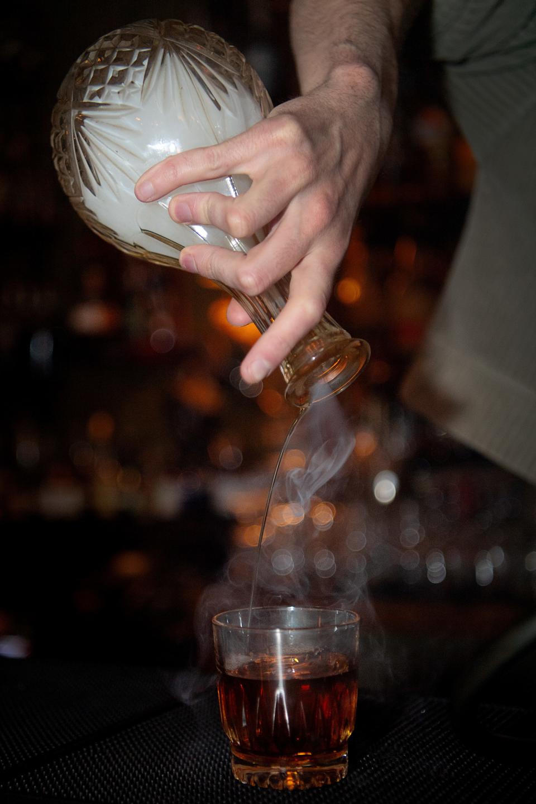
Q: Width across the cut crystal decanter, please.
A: Just about 118 millimetres.
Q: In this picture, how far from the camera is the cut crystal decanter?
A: Looks like 625 millimetres.
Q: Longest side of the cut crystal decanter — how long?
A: 228 millimetres end to end.
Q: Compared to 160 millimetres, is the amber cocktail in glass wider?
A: no
